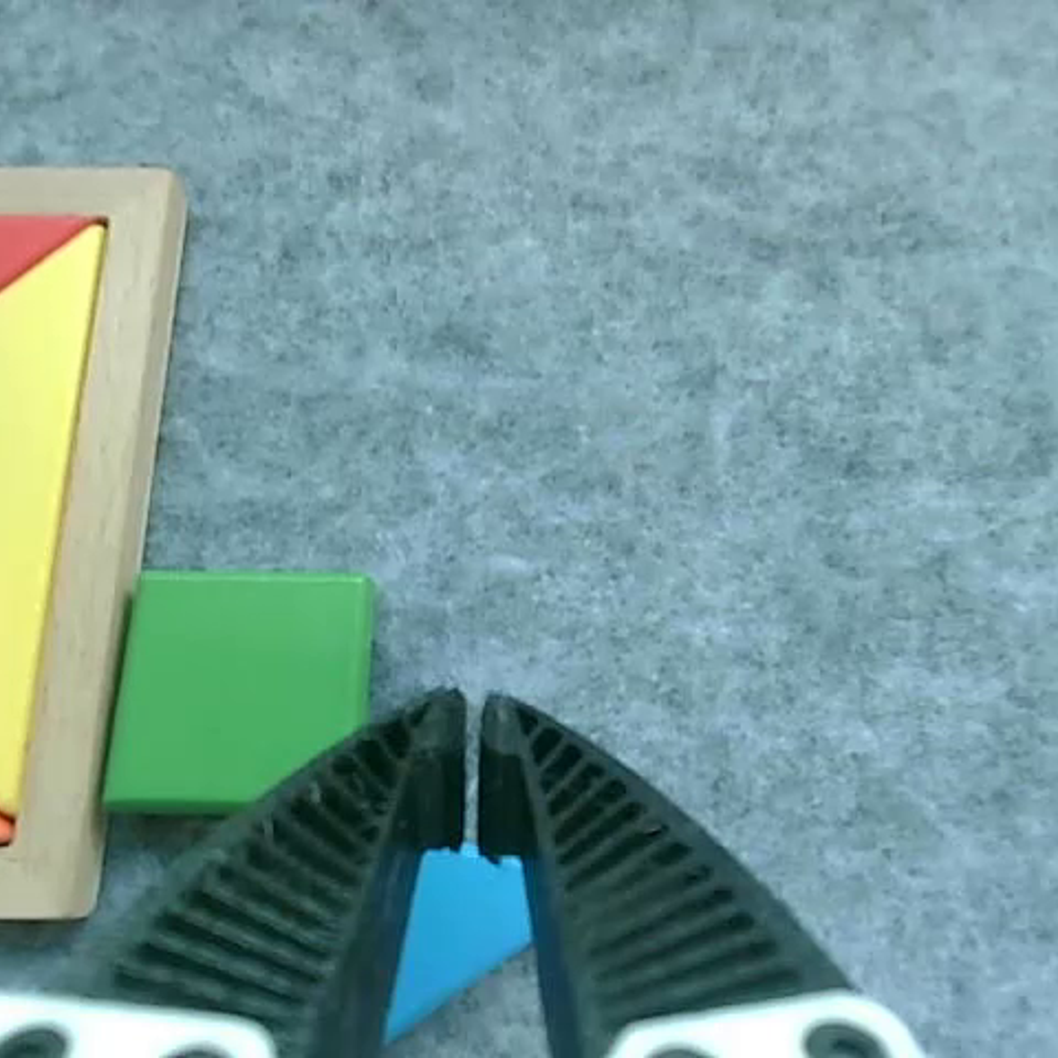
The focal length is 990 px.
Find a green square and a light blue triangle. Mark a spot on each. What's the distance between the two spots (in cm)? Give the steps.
Green square: at (245, 673), depth ≈ 14.5 cm
Light blue triangle: at (470, 924), depth ≈ 13.5 cm
Gap across the image ≈ 4.7 cm
Depth gap = 14.5 − 13.5 = 1.0 cm
Distance = √(gap across the image² + depth gap²) = √(4.7² + 1.0²) = 4.8 cm
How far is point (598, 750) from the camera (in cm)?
11.1
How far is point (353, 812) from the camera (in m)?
0.103
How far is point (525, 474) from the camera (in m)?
0.164
